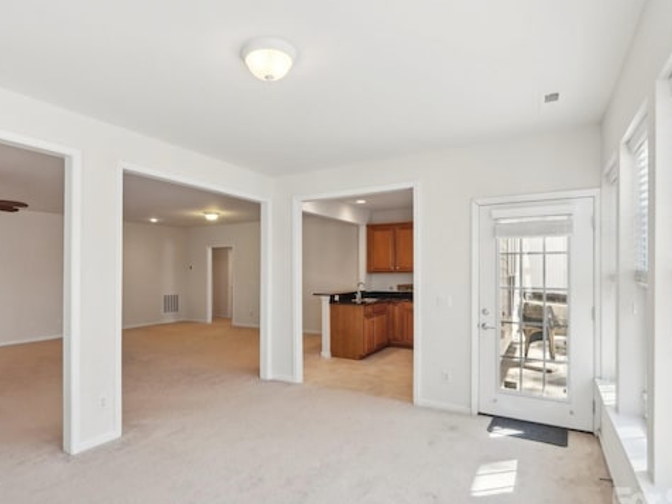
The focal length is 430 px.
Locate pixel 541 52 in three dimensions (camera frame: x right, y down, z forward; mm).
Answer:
(1120, -1089, 2480)

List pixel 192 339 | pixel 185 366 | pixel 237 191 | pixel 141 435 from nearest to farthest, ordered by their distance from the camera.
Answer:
pixel 141 435
pixel 237 191
pixel 185 366
pixel 192 339

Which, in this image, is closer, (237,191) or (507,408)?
(507,408)

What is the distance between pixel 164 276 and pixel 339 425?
26.8 feet

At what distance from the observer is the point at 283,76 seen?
2489 millimetres

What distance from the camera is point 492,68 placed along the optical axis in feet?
8.64

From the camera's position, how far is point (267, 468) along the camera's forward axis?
111 inches

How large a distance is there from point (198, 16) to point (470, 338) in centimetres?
338

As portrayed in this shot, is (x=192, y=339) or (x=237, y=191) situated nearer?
(x=237, y=191)

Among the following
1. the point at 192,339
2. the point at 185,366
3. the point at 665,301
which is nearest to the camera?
the point at 665,301

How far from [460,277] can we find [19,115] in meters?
3.76

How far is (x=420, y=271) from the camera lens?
427 centimetres

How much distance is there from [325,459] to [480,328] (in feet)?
6.29

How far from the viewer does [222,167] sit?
4.53m

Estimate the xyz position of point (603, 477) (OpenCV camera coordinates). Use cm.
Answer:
(171, 146, 281)

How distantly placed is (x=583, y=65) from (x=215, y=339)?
7.14 m

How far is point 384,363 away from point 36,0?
556 cm

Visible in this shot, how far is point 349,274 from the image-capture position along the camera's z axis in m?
8.76

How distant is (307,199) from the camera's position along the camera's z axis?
511 cm

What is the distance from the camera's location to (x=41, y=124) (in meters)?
2.90

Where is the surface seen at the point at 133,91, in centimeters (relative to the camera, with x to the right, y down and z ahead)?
(-135, -107, 279)

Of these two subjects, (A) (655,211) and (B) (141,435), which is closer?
(A) (655,211)

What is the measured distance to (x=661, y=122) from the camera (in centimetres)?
190
